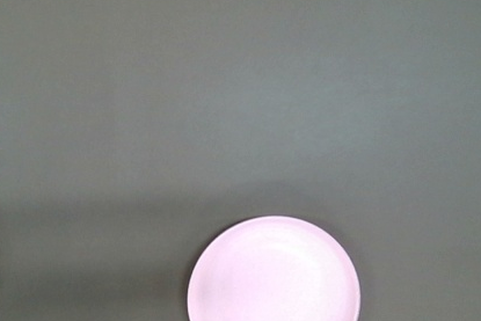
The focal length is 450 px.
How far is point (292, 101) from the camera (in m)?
0.504
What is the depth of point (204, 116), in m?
0.507
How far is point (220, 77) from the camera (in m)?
0.501
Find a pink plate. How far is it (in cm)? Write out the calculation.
Position in the image: (275, 300)
Opposite edges: (188, 298), (359, 298)
Size in the image = 359 − 188 = 171 px
True size ≈ 19.7 cm
Depth = focal length × true size / size in the image = 450 × 19.7 / 171 = 51.8 cm
